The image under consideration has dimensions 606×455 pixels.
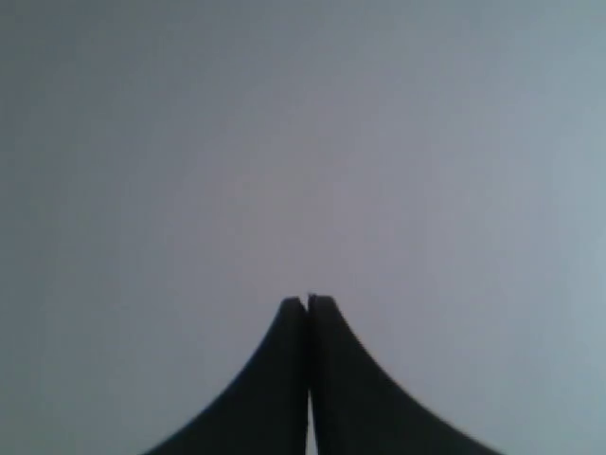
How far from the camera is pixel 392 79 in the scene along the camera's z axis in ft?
1.258

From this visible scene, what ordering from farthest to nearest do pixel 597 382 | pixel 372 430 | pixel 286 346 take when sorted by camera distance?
pixel 597 382, pixel 286 346, pixel 372 430

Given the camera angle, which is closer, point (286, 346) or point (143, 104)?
point (286, 346)

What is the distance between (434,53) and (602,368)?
289 mm

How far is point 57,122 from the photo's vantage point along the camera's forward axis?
0.382 metres

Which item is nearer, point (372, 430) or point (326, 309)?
point (372, 430)

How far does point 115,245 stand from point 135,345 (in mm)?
84

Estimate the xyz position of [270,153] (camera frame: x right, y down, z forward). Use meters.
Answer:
(-0.025, -0.044, 0.382)

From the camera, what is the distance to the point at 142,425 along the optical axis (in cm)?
38.8

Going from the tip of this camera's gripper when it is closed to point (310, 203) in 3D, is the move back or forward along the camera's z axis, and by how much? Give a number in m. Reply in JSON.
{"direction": "forward", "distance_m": 0.263}

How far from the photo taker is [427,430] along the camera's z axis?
2.46 inches

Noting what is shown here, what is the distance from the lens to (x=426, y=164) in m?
0.383

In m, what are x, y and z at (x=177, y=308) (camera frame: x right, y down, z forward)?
(-0.102, 0.084, 0.385)

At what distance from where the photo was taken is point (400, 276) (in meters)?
0.382

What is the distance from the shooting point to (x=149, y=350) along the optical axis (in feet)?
1.267

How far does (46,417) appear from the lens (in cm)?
38.9

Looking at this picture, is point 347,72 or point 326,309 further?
point 347,72

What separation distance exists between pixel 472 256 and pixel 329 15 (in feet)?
0.747

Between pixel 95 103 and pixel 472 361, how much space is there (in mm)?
371

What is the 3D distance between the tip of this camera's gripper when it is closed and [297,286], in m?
0.266

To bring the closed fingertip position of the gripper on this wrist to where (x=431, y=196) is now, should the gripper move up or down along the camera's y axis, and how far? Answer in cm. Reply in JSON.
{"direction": "up", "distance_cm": 4.0}

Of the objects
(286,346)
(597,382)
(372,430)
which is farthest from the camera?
(597,382)

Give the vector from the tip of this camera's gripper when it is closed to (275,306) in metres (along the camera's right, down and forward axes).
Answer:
(-0.023, 0.051, 0.264)

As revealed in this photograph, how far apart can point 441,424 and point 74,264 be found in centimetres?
38.1

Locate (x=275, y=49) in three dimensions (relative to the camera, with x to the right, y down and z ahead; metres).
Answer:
(-0.021, -0.128, 0.382)

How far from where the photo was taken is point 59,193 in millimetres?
384

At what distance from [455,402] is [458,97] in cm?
24.9
